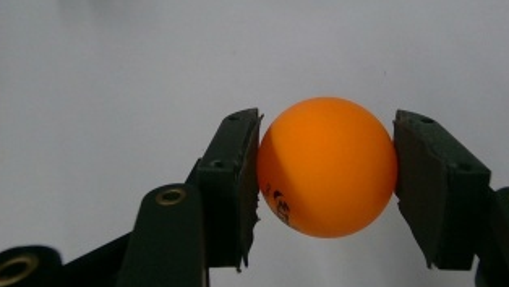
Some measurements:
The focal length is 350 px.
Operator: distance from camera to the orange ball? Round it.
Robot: The depth is 7 centimeters.
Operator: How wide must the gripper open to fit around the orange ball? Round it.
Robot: Just about 3 centimeters.
